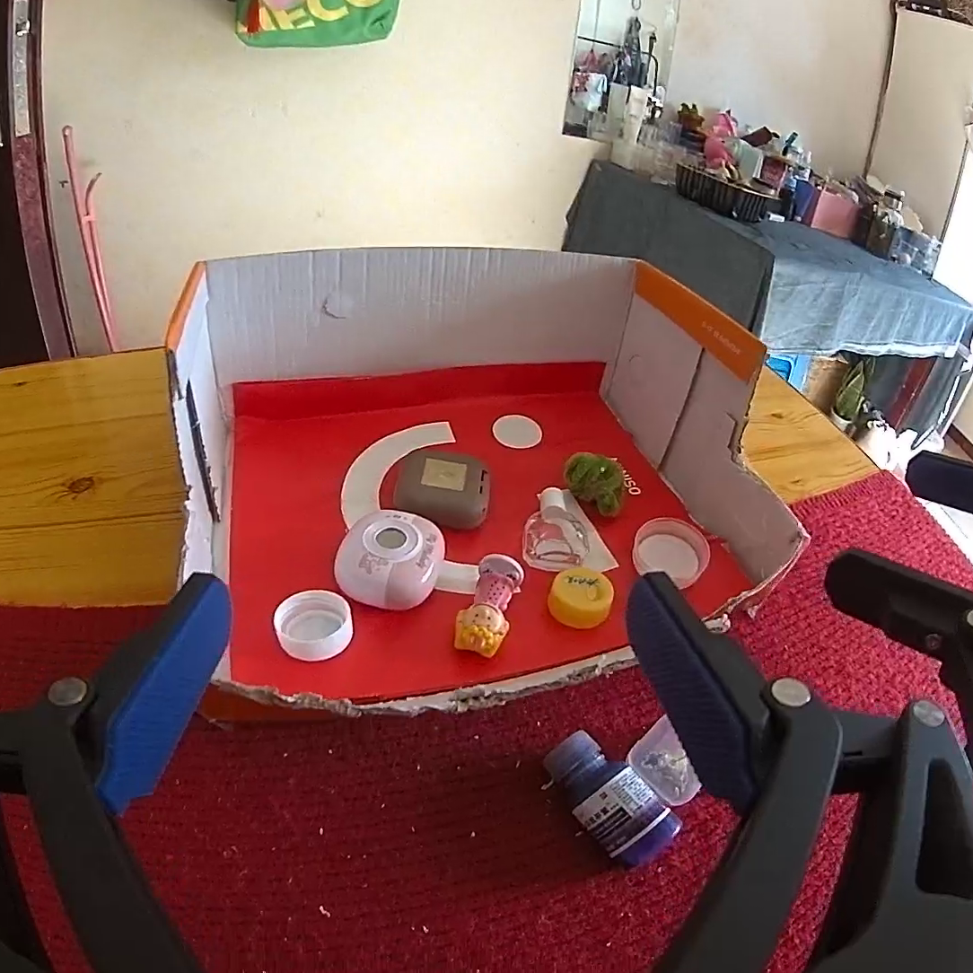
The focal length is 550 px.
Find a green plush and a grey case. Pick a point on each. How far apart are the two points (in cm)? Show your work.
Green plush: at (598, 482), depth ≈ 26.7 cm
Grey case: at (443, 490), depth ≈ 25.6 cm
Gap across the image ≈ 7.8 cm
Depth gap = 26.7 - 25.6 = 1.1 cm
Total distance = √(gap across the image² + depth gap²) = √(7.8² + 1.1²) = 7.9 cm
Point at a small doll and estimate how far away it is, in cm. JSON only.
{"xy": [488, 615], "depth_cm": 19.7}
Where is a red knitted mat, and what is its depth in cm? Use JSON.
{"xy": [337, 819], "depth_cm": 14.8}
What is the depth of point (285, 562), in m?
0.234
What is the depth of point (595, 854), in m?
0.141
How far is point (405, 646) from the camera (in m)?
0.201
